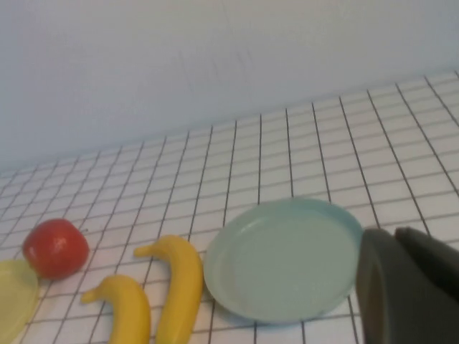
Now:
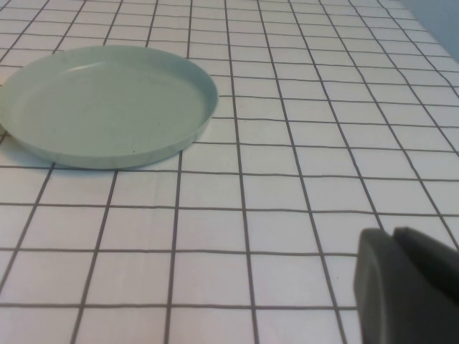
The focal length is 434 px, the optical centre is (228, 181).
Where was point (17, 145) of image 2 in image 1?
[226, 308]
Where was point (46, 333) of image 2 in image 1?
out of view
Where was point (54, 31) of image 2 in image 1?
[219, 190]
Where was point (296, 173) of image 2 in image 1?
hidden
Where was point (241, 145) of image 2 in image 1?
hidden
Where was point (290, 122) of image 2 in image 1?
hidden
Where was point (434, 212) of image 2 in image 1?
out of view
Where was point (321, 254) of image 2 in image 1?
out of view
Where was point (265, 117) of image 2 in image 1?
hidden
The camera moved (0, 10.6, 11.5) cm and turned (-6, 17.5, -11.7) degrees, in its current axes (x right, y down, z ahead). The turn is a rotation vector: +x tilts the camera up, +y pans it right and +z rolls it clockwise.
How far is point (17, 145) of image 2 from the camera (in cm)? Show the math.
Same point in image 1: (226, 308)
Lens distortion: small
With the camera's turn undone = (226, 308) rotated by (6, -17.5, 11.7) degrees = (69, 249)
Disparity in y = 249 - 145 = 104 px
Pixels from centre = 249 - 181 = 68 px
Depth = (focal length * move down - pixels from centre * move ahead) / disparity = (434 * 10.6 - 68 * 11.5) / 104 = (4600.4 - 782) / 104 = 3818.4 / 104 = 36.7 cm
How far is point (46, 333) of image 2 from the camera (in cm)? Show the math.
Same point in image 1: out of view, so can't triangulate
Estimated depth: about 24.3 cm
